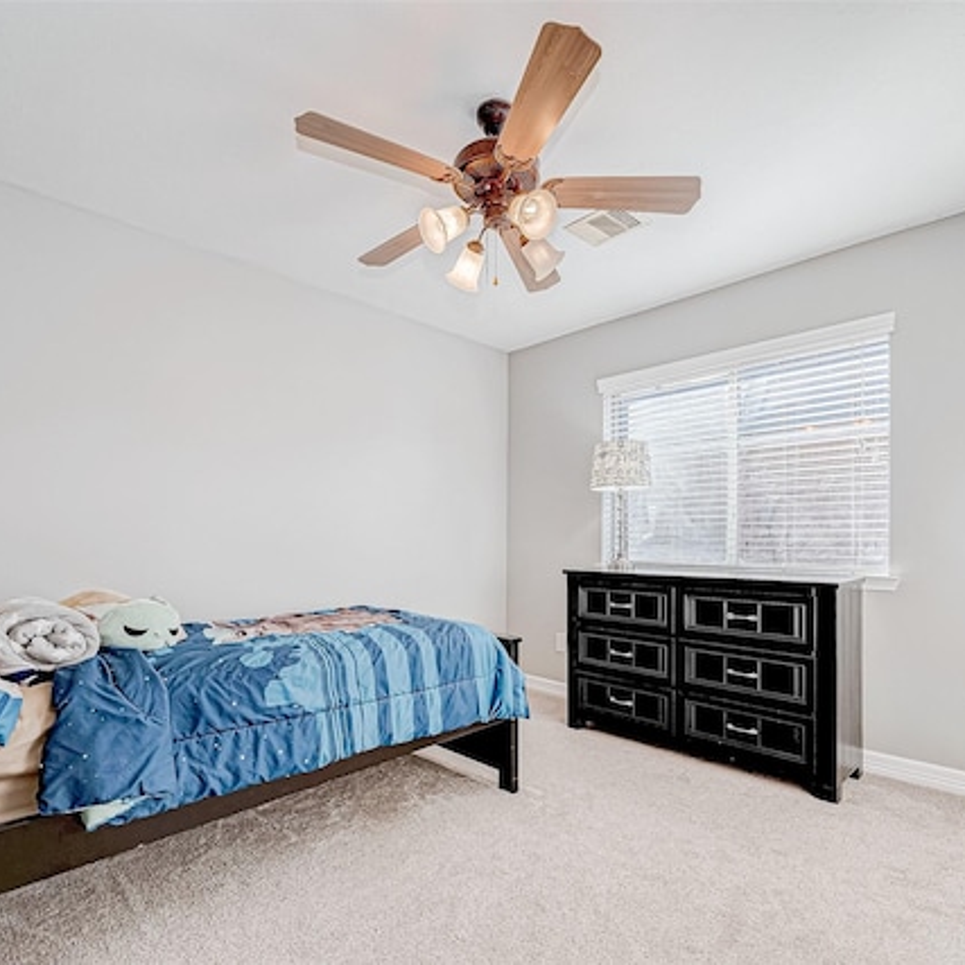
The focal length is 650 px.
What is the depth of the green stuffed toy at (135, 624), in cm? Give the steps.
Endpoints: (97, 631), (181, 618)
Physical size ~ 28.1 cm
Size in pixels = sqrt((181 - 97)**2 + (631 - 618)**2) = 85 px
Distance from the camera = focal length * physical size / size in pixels = 650 * 28.1 / 85 = 214.9 cm
